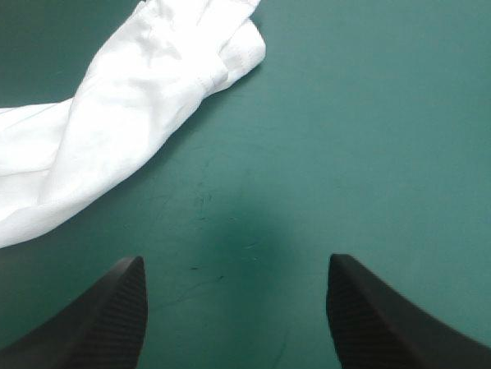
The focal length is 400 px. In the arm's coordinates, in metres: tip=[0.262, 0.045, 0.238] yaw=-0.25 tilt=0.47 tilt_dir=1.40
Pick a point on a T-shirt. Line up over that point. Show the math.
T-shirt: at (114, 115)
Spot straight below the gripper: (237, 248)
Offset right in the picture ≈ -0.088 m
Offset up in the picture ≈ 0.092 m
Picture right, in the arm's axes = (cos(yaw), sin(yaw)) = (cos(-0.25), sin(-0.25)) = (0.969, -0.247)
Picture up, in the arm's axes = (-sin(yaw), cos(yaw)) = (0.247, 0.969)
Move = offset right × picture right + offset up × picture up = -0.088 × (0.969, -0.247) + 0.092 × (0.247, 0.969) = (-0.063, 0.111) m
Goal = tip + move = (0.262, 0.045) + (-0.063, 0.111) = (0.199, 0.156) m
Length of the move = √((-0.063)² + 0.111²) = 0.128 m
Lined up to begin with (within 0.02 m)? 0.128 ≥ 0.02, so no
